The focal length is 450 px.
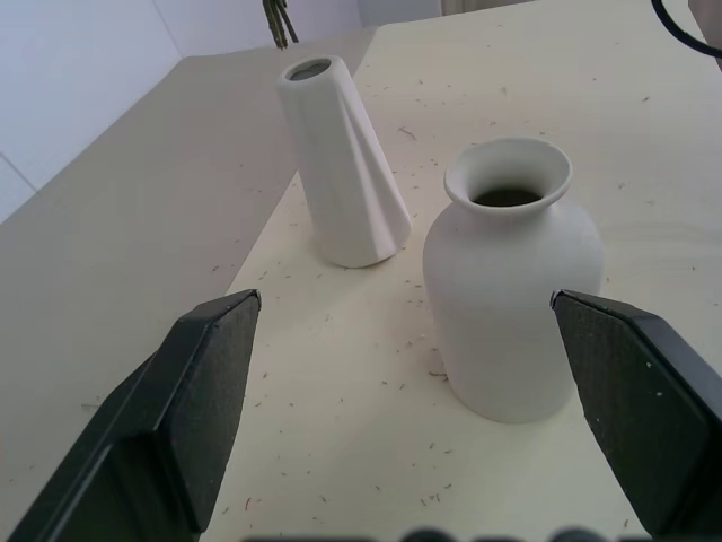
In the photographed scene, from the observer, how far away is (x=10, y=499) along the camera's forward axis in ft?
0.923

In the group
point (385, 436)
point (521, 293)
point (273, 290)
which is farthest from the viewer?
point (273, 290)

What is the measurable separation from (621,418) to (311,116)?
0.787 ft

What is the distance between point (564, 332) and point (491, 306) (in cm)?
8.1

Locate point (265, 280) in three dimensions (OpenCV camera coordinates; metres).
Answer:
(-0.078, 0.005, 0.363)

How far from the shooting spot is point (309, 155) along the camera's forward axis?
289 mm

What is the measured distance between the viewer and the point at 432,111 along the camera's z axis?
0.477 metres

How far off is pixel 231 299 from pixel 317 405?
0.192m

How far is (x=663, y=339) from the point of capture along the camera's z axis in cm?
7.2

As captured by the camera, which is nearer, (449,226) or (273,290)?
(449,226)

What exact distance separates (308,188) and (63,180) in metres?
0.494

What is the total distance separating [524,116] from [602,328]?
1.295ft

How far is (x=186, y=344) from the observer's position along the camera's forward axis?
7.3cm

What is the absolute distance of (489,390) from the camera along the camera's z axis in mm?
218

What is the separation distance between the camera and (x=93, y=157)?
64.3 cm

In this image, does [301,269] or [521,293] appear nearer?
[521,293]

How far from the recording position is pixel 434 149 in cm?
42.4

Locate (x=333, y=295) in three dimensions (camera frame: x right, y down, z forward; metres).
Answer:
(-0.021, 0.016, 0.331)

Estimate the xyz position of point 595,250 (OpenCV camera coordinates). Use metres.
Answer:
(0.094, -0.010, 0.178)

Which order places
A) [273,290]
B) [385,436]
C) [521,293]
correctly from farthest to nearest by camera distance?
1. [273,290]
2. [385,436]
3. [521,293]

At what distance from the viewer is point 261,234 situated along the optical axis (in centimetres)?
40.7

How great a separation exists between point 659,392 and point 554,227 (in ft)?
0.360

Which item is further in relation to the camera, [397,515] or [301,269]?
[301,269]
